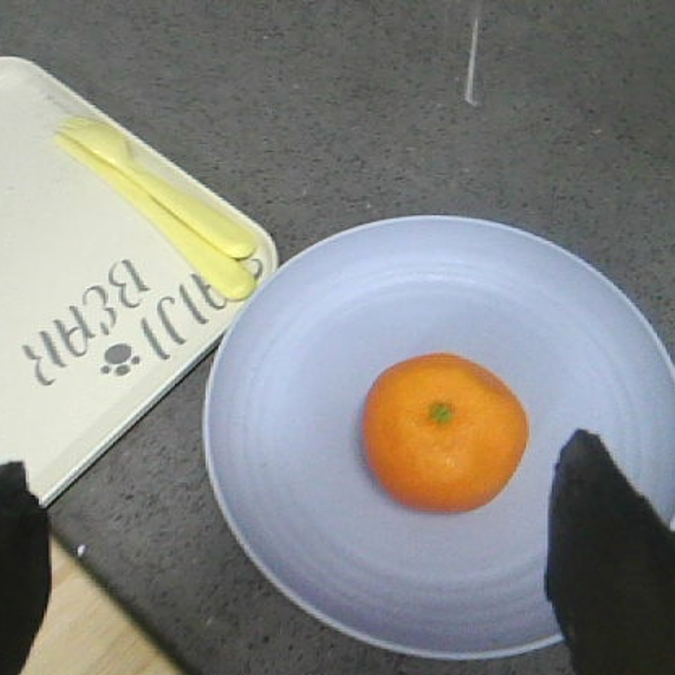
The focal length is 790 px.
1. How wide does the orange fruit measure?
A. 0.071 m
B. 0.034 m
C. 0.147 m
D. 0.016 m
A
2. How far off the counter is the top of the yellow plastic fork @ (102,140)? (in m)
0.017 m.
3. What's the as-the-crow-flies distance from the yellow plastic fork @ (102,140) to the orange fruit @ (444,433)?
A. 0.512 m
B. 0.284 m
B
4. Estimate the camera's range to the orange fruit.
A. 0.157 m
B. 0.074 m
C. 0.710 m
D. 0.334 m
D
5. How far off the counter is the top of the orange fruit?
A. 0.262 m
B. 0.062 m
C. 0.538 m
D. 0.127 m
B
